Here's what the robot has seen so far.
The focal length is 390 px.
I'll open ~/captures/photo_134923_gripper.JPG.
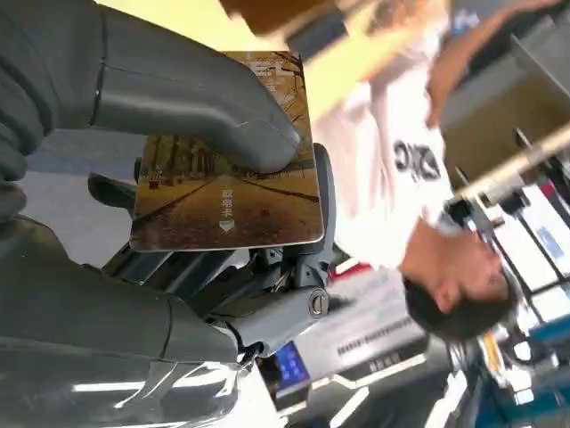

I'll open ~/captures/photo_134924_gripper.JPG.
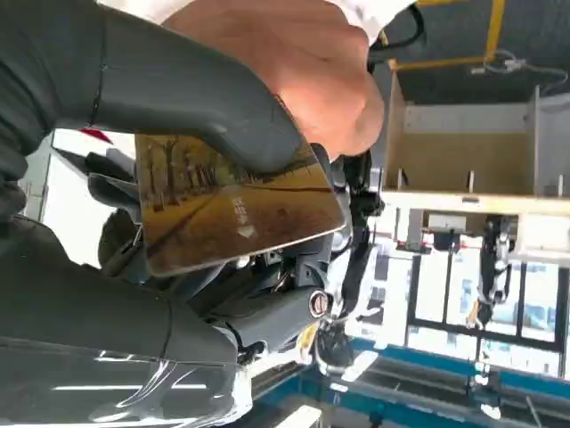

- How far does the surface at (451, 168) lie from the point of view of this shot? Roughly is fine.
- around 2.6 metres
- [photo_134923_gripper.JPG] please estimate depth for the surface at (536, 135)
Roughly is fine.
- around 2.5 metres
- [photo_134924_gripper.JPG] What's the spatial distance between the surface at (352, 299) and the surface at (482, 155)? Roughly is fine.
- around 1.5 metres
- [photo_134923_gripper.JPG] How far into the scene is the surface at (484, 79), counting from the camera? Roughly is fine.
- around 2.8 metres
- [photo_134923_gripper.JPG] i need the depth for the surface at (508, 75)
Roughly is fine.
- around 2.7 metres
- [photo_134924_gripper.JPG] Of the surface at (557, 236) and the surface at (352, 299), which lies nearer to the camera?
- the surface at (352, 299)
